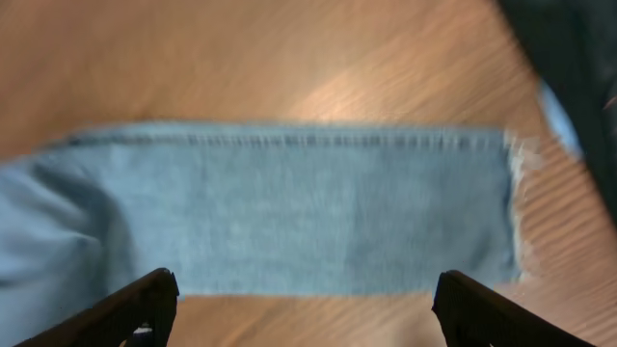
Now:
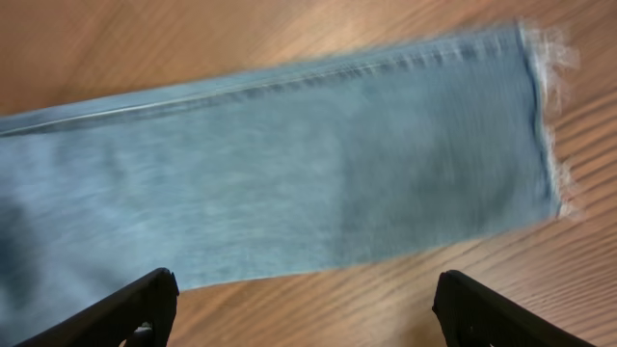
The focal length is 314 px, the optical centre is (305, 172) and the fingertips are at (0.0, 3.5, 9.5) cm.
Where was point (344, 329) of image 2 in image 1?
out of view
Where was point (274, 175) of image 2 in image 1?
[295, 210]
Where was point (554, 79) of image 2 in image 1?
[524, 176]
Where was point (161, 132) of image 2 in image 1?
[209, 158]
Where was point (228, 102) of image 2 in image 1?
[269, 147]
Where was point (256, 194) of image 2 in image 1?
[277, 222]
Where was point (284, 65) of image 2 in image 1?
[317, 125]
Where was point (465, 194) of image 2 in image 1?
[448, 252]
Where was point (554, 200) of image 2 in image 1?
[516, 268]
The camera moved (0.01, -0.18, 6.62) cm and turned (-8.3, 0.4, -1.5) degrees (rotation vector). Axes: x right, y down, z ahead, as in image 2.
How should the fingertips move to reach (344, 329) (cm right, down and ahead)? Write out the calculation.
In image 1: out of view, so can't triangulate
Estimated depth ≈ 29.0 cm
Right of the camera = (x - centre x) × depth / focal length = (344 - 305) × 29.0 / 314 = 3.6 cm
Down from the camera = (y - centre y) × depth / focal length = (329 - 172) × 29.0 / 314 = 14.5 cm
From the fingertips = (right, down, depth) - fingertips = (3.6, 14.5, 29.0) - (0.0, 3.5, 9.5) = (3.6, 11.0, 19.5) cm
Would the fingertips close on that exact spot? no
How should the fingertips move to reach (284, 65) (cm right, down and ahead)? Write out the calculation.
In image 1: (317, 125)
Lens distortion: too large to triangulate
Estimated depth ≈ 25.4 cm
Right of the camera = (x - centre x) × depth / focal length = (284 - 305) × 25.4 / 314 = -1.7 cm
Down from the camera = (y - centre y) × depth / focal length = (65 - 172) × 25.4 / 314 = -8.7 cm
From the fingertips = (right, down, depth) - fingertips = (-1.7, -8.7, 25.4) - (0.0, 3.5, 9.5) = (-1.7, -12.2, 15.9) cm
Would the fingertips close on that exact spot? no
